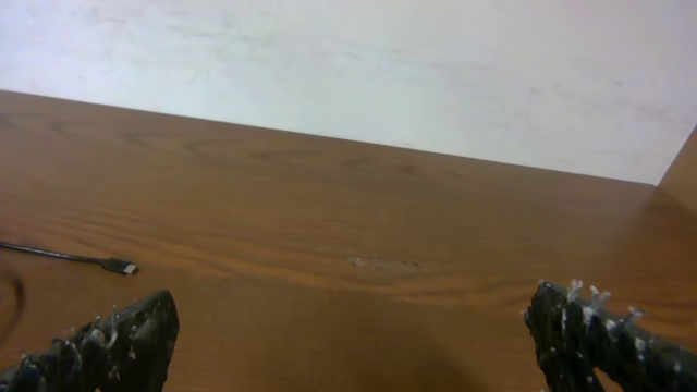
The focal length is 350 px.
**In this photo, does the point at x=137, y=278 lie less than 50 cm from the point the shot was taken from?**
yes

**How far from the camera would you say the point at x=688, y=112 is? [cm]**
55.5 cm

**Compare the depth of the point at x=123, y=176 and the point at x=516, y=22; which is closer to the camera?**
the point at x=123, y=176

